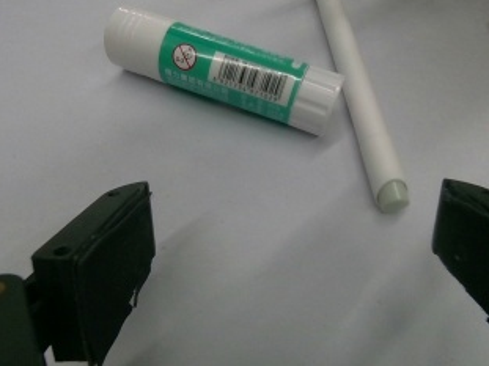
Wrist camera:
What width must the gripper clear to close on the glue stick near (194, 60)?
Around 0.023 m

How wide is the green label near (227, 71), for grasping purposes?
Around 0.023 m

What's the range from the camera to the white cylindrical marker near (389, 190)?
Around 0.121 m

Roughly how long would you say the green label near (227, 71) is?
Around 0.056 m

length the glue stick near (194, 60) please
Around 0.095 m

